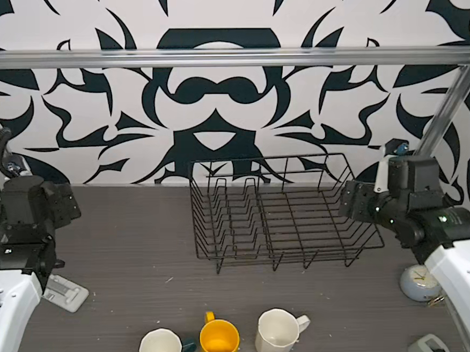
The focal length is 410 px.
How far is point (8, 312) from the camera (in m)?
0.496
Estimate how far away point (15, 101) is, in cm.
105.3
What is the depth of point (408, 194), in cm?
57.5
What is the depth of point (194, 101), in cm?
107.1
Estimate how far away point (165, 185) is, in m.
1.279
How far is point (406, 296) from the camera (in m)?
0.990
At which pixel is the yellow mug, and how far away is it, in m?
(219, 341), 0.902 m
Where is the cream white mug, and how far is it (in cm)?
(278, 330), 88.8 cm
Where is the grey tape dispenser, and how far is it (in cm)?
(429, 351), 86.4 cm
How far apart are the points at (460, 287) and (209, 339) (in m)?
0.529
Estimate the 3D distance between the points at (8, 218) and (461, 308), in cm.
61.5
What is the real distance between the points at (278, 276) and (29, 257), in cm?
64.8
